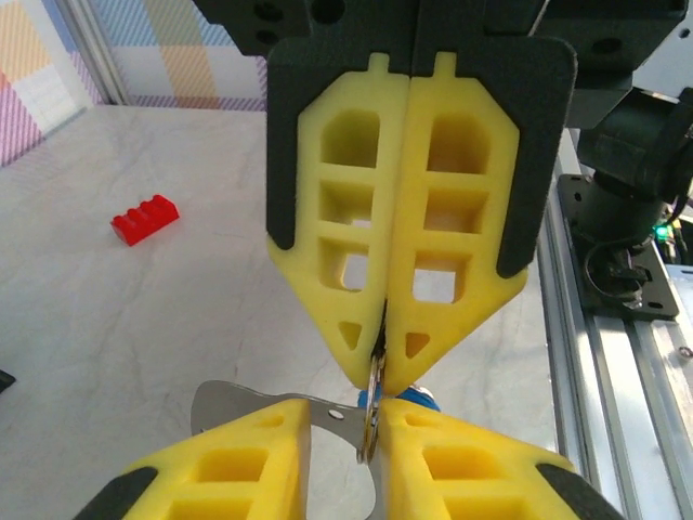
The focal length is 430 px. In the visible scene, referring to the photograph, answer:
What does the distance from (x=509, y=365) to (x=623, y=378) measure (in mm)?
80

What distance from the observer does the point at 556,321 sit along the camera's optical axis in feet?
1.15

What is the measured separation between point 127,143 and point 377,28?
2.162 feet

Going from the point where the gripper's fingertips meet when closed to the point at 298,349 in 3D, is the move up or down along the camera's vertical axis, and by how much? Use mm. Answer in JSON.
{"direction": "down", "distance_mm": 36}

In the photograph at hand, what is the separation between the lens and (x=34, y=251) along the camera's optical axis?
459 millimetres

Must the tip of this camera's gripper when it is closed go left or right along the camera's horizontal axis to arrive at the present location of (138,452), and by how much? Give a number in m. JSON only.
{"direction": "left", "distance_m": 0.141}

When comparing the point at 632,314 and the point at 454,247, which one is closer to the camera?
the point at 454,247

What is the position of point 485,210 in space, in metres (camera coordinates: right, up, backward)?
(0.026, 0.009, -0.075)

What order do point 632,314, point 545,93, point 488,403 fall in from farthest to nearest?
point 632,314 → point 488,403 → point 545,93

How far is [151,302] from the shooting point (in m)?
0.39

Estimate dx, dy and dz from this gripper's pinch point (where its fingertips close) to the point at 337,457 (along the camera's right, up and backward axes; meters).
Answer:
(-0.003, -0.095, -0.189)

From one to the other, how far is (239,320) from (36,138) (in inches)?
21.52

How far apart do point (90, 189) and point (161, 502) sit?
1.923ft

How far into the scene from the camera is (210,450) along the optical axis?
2.73 inches

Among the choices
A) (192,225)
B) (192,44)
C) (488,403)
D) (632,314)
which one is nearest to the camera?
(488,403)

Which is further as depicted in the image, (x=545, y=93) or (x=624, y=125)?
(x=624, y=125)

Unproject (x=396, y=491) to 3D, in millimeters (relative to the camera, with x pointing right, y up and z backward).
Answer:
(8, -34, -62)

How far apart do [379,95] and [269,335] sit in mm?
307

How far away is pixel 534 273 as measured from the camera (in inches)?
15.25

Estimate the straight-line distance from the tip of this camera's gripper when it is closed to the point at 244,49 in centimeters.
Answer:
9.6

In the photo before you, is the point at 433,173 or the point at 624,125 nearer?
the point at 433,173

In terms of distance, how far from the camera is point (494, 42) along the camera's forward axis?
0.07 meters

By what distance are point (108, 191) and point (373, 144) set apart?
547mm

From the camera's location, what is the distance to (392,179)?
0.250ft

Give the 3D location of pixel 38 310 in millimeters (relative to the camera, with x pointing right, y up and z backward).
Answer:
(-285, -46, -397)

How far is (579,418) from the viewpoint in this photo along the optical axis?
291 millimetres

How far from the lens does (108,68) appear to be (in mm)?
753
